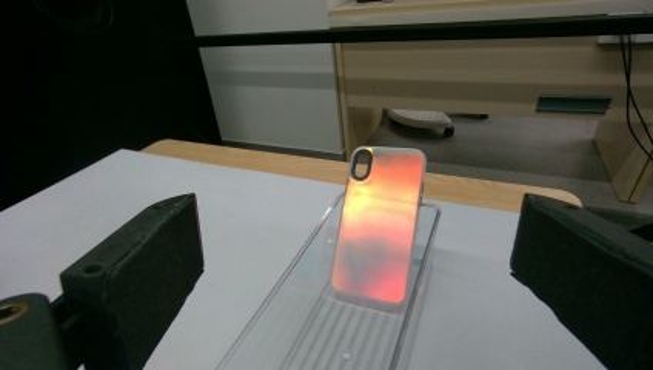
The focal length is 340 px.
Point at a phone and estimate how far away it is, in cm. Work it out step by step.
Position in the image: (393, 207)
Endpoints: (342, 217), (415, 228)
Apparent span = sqrt((415 - 342)^2 + (228 - 217)^2) = 74 px
True span: about 6.9 cm
Depth = focal length * true span / apparent span = 340 * 6.9 / 74 = 31.7 cm
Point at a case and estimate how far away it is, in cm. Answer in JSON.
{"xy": [311, 330], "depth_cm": 29.3}
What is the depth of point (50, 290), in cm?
37.0
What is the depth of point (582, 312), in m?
0.071
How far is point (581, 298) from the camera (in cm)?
7.1
